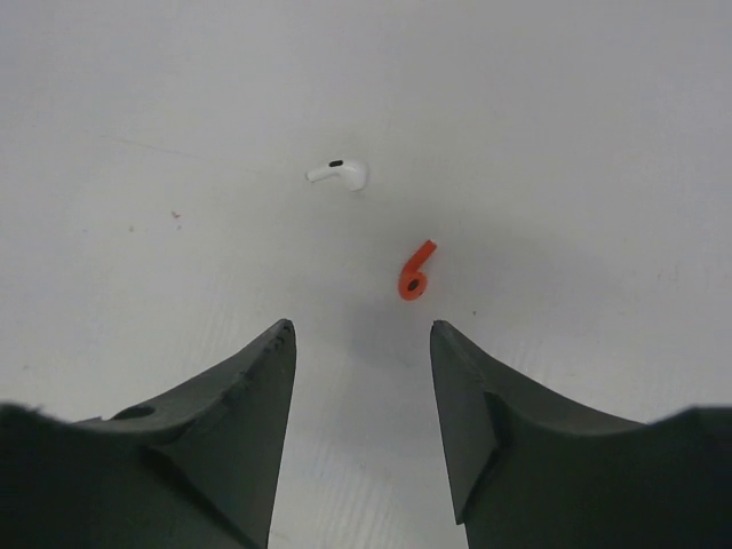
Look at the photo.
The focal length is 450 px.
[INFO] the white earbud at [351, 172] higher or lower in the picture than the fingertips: higher
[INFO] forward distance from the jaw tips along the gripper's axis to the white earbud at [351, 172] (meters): 0.10
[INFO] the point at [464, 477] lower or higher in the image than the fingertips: lower
